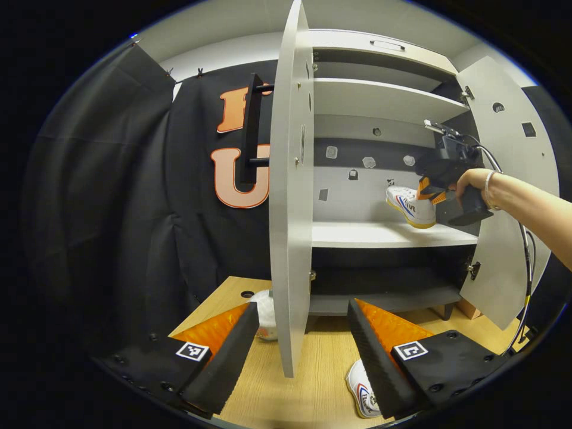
Estimate, in the real 3D scene, the distance from point (254, 87) to point (240, 252).
A: 0.52 m
B: 0.87 m
C: 0.31 m
B
Please tell me the depth of point (413, 299) as seen from the camera.
A: 0.73 m
B: 0.39 m
B
Please determine how far apart point (227, 296) and point (192, 174) are.
A: 0.70 m
B: 1.37 m
A
Using depth, how far is point (236, 155) from point (413, 299)?
A: 4.32 m
B: 0.96 m
C: 2.04 m
D: 9.19 m
B
Which is the closer of the two, point (254, 242) or point (227, 296)?
A: point (254, 242)
B: point (227, 296)
B
How far into the scene is point (254, 87), counting from the camera?
A: 0.17 m
B: 0.43 m
C: 0.27 m
D: 0.67 m
A
depth from camera for point (236, 155)
A: 0.86 m
B: 1.38 m
A
